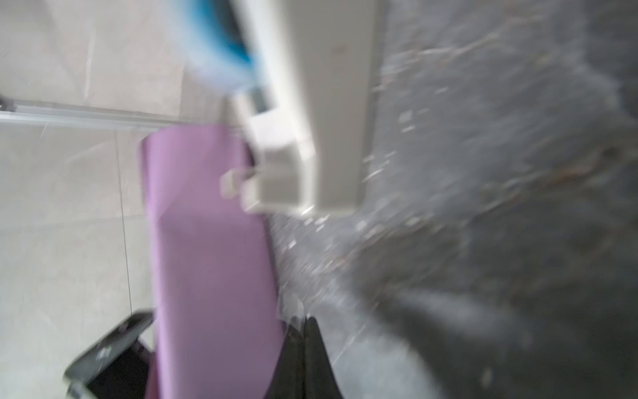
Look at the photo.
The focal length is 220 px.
Operator: Which sits further from the lens, the spot at pixel (363, 132) or the small translucent strip @ (293, 306)? Format: JSON
Robot: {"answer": "small translucent strip @ (293, 306)"}
Operator: What is the depth value of the spot at pixel (131, 52) (metres)? No need to be exact. Format: JSON
Robot: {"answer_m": 0.48}
Operator: Camera-to-spot at pixel (453, 136) range (metres)? No need to be exact. Format: JSON
Robot: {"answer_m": 0.06}
Operator: Tell me the distance from the viewpoint to the spot at pixel (184, 271). Give it in metres. No need to be exact. Format: JSON
Robot: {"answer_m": 0.14}
Operator: Give me the depth of the spot at pixel (376, 89). Give it in metres. No need to be exact. Format: JSON
Robot: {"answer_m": 0.08}
Operator: Looking at this photo, what's the depth of the spot at pixel (189, 270) (metres)? No need to be exact. Format: JSON
Robot: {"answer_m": 0.14}
